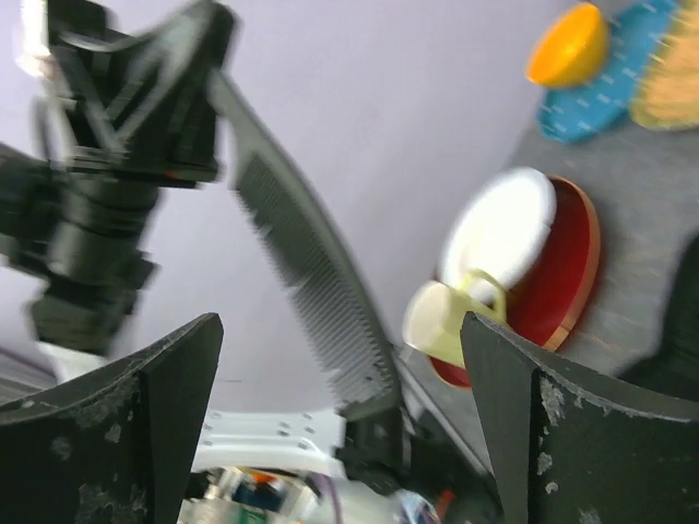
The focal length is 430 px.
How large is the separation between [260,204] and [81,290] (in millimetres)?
221

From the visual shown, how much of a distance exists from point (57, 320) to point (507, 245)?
0.508 metres

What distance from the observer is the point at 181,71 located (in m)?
0.189

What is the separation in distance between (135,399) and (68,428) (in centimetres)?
2.1

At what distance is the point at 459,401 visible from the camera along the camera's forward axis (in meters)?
0.552

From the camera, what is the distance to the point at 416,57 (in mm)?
700

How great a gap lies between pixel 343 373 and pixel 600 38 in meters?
0.610

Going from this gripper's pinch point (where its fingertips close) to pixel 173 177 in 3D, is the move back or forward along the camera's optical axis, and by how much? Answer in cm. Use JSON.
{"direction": "forward", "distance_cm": 8.3}

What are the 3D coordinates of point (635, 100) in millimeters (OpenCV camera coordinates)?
(309, -174, 453)

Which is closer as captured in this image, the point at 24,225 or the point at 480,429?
the point at 24,225

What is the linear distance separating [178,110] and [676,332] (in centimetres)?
37.8

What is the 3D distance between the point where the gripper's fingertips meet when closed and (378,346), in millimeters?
16

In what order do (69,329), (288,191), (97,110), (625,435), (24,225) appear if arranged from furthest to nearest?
(69,329) → (24,225) → (97,110) → (288,191) → (625,435)

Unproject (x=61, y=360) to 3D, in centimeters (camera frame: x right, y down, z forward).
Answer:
(-23.7, 8.1, 35.1)

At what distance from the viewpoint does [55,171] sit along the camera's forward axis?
282 millimetres

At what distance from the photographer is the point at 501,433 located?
0.373 ft

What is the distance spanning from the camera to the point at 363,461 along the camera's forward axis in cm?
43.9

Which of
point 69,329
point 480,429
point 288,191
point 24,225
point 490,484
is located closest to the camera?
point 288,191

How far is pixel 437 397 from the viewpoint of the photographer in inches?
23.45

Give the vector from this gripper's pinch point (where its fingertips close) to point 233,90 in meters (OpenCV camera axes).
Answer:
(-0.048, -0.096, 0.035)

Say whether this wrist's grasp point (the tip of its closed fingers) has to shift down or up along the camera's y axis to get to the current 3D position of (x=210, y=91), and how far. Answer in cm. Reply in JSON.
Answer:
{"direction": "up", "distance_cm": 10.1}

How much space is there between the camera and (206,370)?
134 millimetres

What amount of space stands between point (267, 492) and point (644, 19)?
104.3 centimetres

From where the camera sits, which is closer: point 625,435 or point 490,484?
point 625,435

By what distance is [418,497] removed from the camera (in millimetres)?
541

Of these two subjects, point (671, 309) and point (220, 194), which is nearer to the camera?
point (671, 309)

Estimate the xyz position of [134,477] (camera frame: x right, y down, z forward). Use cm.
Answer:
(-4.5, 4.5, 8.8)
